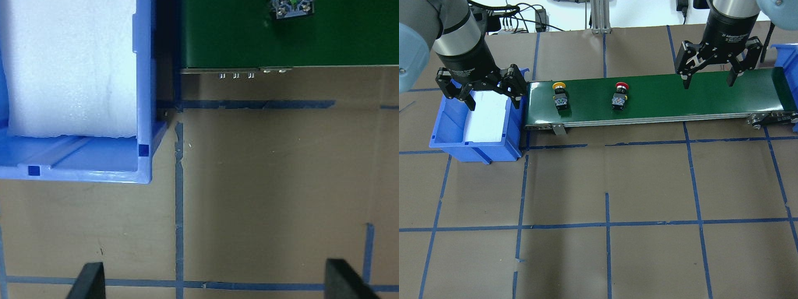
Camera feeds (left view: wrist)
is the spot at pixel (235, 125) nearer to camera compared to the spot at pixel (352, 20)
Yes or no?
No.
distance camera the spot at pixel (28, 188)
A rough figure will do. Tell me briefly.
46 cm or so.
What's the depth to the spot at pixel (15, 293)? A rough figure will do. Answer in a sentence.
That's 49 cm.
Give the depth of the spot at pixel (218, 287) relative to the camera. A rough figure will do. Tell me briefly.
48 cm from the camera.
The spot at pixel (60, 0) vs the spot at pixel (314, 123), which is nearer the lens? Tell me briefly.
Should be the spot at pixel (60, 0).
